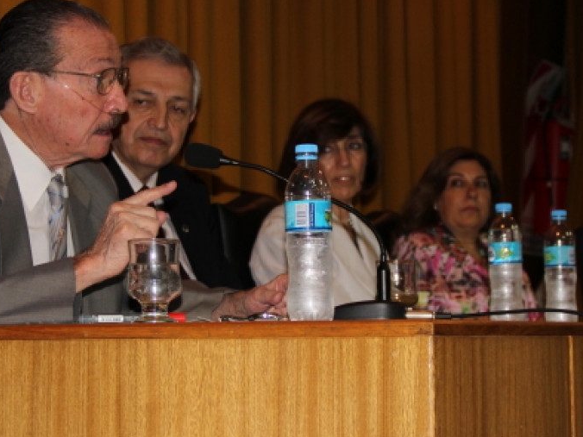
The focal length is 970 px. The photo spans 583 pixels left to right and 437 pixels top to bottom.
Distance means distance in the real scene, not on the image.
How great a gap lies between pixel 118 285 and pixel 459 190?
1.86 meters

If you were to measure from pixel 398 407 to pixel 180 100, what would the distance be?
6.63 ft

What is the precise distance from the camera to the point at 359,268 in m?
3.10

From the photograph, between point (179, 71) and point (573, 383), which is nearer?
point (573, 383)

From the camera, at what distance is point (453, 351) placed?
1182 millimetres

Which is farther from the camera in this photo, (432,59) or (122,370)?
(432,59)

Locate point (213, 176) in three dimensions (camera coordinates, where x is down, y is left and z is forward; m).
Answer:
(-0.16, 0.30, 3.67)

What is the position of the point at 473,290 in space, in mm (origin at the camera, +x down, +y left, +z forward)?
(246, -616, 3309)

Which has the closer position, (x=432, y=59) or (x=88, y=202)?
(x=88, y=202)

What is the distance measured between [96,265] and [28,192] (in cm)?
44

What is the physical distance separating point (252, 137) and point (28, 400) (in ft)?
8.43

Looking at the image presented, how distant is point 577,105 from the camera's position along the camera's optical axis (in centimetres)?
579

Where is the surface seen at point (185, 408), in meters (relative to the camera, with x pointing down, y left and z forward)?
(0.25, 0.14, 1.25)

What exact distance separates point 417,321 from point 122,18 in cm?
236

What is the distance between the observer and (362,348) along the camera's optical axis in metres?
1.18

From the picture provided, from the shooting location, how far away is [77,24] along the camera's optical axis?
6.54ft

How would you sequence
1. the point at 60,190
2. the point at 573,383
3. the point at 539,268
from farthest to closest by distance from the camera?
the point at 539,268
the point at 60,190
the point at 573,383

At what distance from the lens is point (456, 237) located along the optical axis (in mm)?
3617

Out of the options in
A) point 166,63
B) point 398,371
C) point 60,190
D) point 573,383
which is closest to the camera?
point 398,371

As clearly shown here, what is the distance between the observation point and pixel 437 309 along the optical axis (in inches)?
121

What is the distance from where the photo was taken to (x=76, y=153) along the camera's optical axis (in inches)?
80.3

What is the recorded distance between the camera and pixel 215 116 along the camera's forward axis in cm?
365

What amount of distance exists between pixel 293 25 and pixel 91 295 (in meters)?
2.26
